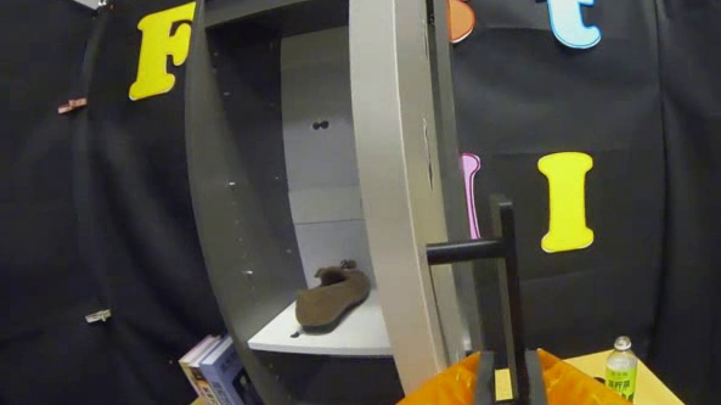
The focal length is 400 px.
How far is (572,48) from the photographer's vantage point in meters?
0.91

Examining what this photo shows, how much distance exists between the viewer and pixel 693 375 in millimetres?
764

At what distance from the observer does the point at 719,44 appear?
0.61m

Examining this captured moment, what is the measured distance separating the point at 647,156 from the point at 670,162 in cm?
7.7

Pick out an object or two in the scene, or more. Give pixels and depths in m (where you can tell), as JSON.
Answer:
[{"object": "door", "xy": [390, 133]}, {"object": "brown shoe", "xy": [330, 297], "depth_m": 0.615}, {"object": "open shoe cabinet", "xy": [234, 219], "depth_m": 0.619}]

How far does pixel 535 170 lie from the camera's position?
967 mm

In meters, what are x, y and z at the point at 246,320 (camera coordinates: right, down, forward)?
(-0.195, 0.208, 0.597)

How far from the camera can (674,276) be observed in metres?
0.89

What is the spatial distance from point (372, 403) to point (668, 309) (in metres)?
0.95

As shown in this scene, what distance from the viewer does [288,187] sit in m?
0.82

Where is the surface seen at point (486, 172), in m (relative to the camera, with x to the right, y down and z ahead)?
(0.324, -0.090, 0.989)

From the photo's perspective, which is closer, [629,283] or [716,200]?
[716,200]

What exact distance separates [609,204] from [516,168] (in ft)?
1.00

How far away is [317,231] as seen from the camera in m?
0.82

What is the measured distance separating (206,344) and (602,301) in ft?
3.48

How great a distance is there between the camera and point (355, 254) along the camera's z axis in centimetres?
80.9

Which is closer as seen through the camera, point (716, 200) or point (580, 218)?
point (716, 200)
